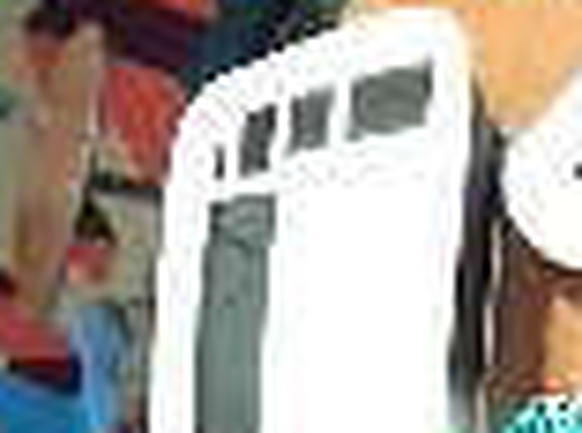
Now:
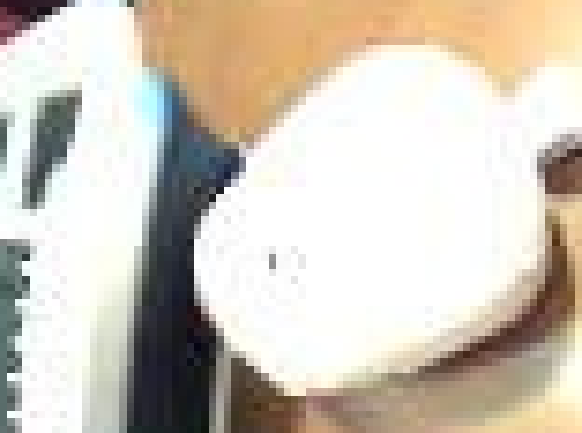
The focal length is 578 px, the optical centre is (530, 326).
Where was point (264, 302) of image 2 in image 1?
[569, 200]
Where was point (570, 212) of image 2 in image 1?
out of view
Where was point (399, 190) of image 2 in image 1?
out of view
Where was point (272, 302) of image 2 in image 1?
[576, 200]
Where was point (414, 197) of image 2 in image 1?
out of view
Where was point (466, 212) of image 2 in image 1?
out of view
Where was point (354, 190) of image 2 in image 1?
out of view
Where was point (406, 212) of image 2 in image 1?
out of view
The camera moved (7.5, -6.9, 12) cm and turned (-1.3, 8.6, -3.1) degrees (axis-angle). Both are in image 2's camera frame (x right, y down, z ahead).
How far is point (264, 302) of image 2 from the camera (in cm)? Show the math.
Same point in image 1: (569, 200)
Lens distortion: too large to triangulate
Depth ≈ 20.0 cm
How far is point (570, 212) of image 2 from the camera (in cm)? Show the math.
Same point in image 1: out of view, so can't triangulate
Depth ≈ 25.2 cm
